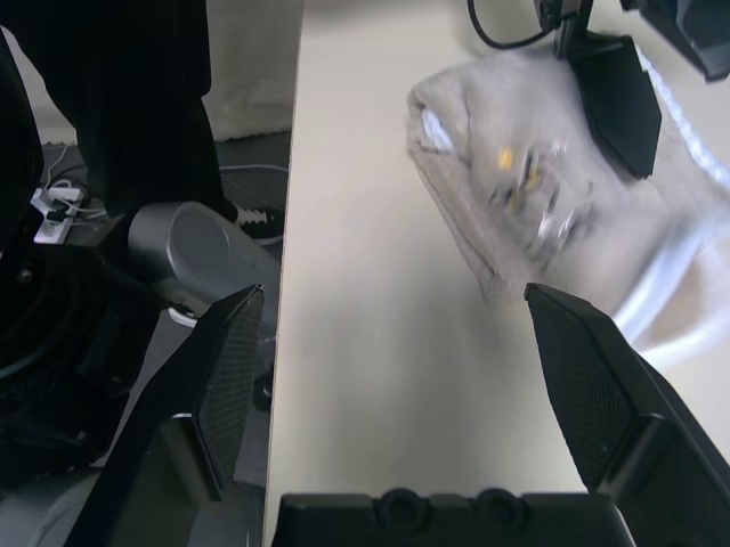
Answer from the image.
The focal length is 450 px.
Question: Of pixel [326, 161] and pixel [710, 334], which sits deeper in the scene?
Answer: pixel [326, 161]

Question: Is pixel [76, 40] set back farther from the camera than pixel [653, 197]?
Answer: yep

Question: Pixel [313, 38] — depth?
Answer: 34.0 cm

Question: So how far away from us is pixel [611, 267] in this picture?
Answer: 21.4 cm

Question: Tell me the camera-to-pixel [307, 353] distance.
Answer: 20.5 cm

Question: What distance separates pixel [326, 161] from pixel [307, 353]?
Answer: 12.5 cm

